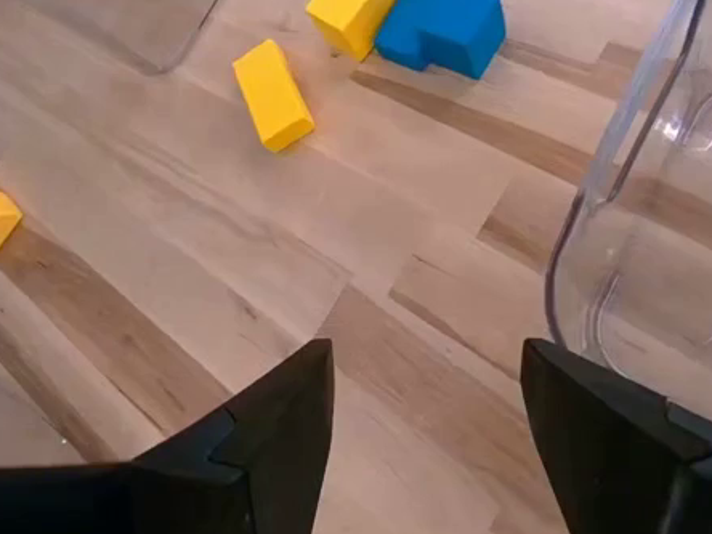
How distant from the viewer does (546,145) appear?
0.24 metres

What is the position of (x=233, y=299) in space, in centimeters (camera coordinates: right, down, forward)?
(-6.7, 1.8, 29.3)

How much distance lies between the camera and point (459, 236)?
0.25m

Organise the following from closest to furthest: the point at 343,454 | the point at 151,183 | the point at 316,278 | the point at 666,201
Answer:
the point at 666,201 < the point at 343,454 < the point at 316,278 < the point at 151,183

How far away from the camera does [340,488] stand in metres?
0.25

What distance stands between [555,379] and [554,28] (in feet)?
0.75

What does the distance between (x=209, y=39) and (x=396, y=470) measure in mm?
289

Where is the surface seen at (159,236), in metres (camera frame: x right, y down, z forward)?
(-0.119, -0.018, 0.324)

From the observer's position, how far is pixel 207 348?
11.52 inches

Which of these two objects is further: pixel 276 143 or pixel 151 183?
pixel 151 183

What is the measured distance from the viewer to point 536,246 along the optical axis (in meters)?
0.24

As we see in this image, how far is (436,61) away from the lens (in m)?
0.27

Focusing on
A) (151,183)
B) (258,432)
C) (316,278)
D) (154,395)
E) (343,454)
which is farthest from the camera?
(151,183)

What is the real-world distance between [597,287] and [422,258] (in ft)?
0.27

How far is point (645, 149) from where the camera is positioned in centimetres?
22.6

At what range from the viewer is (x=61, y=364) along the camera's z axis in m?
0.33

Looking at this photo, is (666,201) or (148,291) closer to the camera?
(666,201)

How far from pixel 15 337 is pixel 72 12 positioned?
246mm

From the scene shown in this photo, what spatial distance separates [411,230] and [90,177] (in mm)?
231

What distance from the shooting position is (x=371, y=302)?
10.29 inches

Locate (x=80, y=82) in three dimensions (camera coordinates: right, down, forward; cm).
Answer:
(-19.7, -13.2, 38.4)

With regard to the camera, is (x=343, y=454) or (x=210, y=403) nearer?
(x=343, y=454)

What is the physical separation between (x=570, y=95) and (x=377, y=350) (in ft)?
0.51
